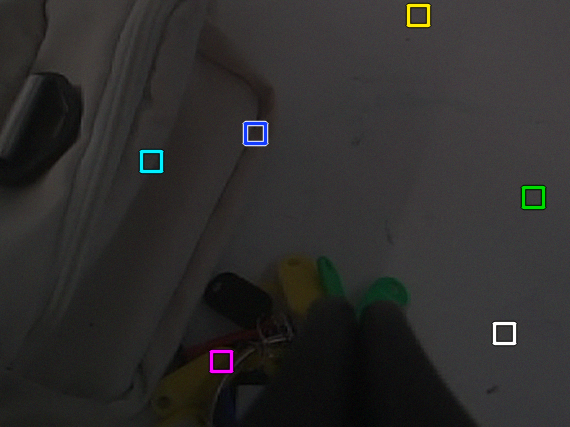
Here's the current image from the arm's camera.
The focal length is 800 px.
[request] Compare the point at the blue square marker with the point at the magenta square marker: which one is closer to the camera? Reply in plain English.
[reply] Of the point at the magenta square marker and the point at the blue square marker, the one nearer the lens is the point at the magenta square marker.
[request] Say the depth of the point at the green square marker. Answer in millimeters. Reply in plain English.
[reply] The distance between the lens and the point at the green square marker is 480 millimetres.
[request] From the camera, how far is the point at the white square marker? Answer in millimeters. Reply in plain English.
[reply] As far as I can tell, the point at the white square marker is 436 millimetres from the camera.
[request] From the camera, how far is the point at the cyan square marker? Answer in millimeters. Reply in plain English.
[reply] The point at the cyan square marker is at a depth of 352 millimetres.
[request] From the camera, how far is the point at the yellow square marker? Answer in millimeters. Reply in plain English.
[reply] The distance from the camera to the point at the yellow square marker is 558 millimetres.
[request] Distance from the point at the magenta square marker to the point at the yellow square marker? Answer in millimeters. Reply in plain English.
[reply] The distance from the point at the yellow square marker to the point at the magenta square marker is 288 millimetres.
